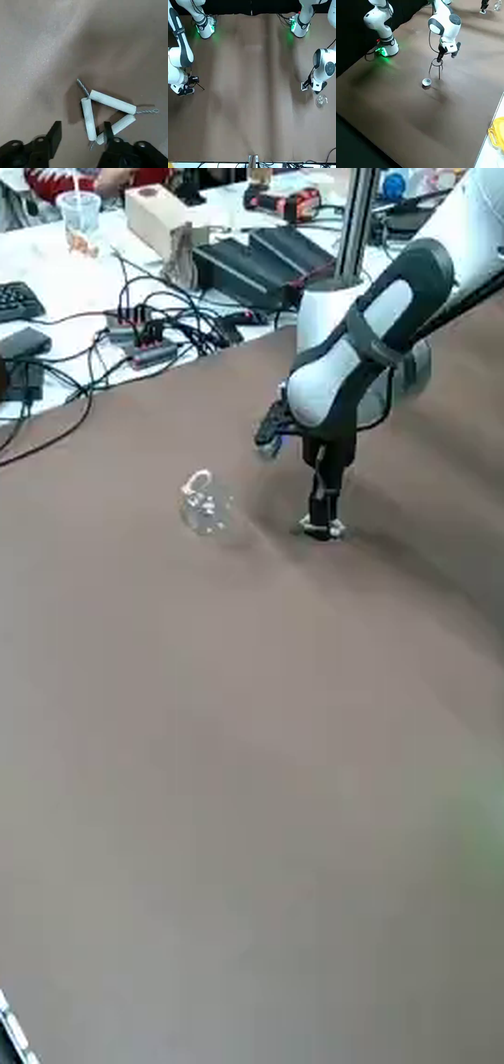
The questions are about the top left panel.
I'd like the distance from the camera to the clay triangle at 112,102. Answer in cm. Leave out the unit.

15.6

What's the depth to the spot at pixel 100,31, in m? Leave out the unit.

0.139

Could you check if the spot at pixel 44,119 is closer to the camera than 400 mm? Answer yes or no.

yes

